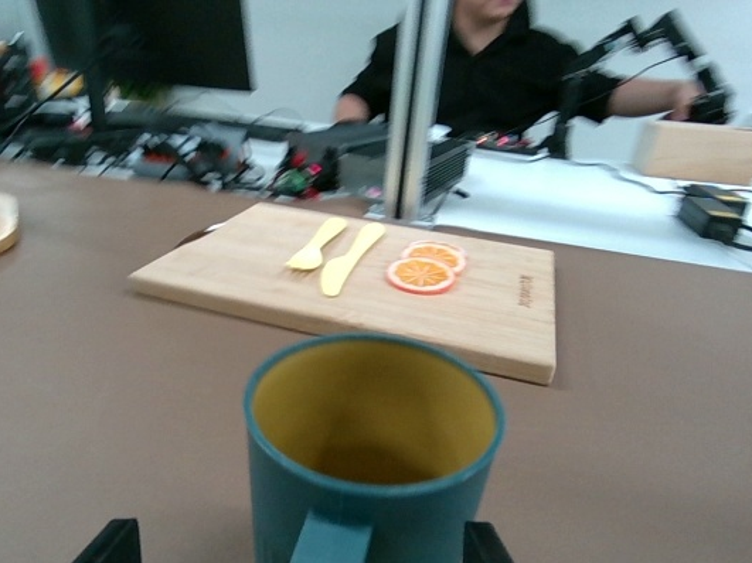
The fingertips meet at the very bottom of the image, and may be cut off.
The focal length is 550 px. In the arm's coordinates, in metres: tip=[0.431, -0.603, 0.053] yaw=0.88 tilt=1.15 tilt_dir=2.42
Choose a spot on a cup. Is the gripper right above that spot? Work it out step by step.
Cup: pixel (374, 495)
Going straight down, the gripper lands at: (301, 552)
Gap right in the picture: about 0.018 m
Gap up in the picture: about -0.007 m, ignoring height (the point only appears above the landing spot because of the viewpoint)
Picture right, in the arm's axes = (cos(yaw), sin(yaw)) = (cos(0.88), sin(0.88)) = (0.637, 0.771)
Picture up, in the arm's axes = (-sin(yaw), cos(yaw)) = (-0.771, 0.637)
Move = gap right * picture right + gap up * picture up = 0.018 * (0.637, 0.771) + (-0.007) * (-0.771, 0.637) = (0.017, 0.009) m
Target = tip + move = (0.431, -0.603) + (0.017, 0.009) = (0.448, -0.594) m
Length of the move = sqrt(0.017^2 + 0.009^2) = 0.019 m
Lined up (within 0.02 m)? 0.019 < 0.02, so yes
